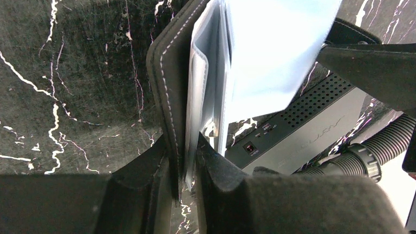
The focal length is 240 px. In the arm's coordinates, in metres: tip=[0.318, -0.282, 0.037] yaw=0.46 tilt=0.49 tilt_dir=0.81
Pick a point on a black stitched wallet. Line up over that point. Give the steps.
Black stitched wallet: pixel (170, 71)
Where the gripper would land: (169, 113)
Error right in the picture ≈ -0.016 m
Error up in the picture ≈ 0.066 m
Picture right, in the arm's axes = (cos(yaw), sin(yaw)) = (cos(0.46), sin(0.46)) = (0.896, 0.444)
Picture up, in the arm's axes = (-sin(yaw), cos(yaw)) = (-0.444, 0.896)
Move = error right × picture right + error up × picture up = -0.016 × (0.896, 0.444) + 0.066 × (-0.444, 0.896) = (-0.044, 0.052) m
New position = tip + move = (0.318, -0.282) + (-0.044, 0.052) = (0.274, -0.230) m
Distance to move = √((-0.044)² + 0.052²) = 0.068 m
Already lined up (within 0.02 m)? 0.068 ≥ 0.02, so no
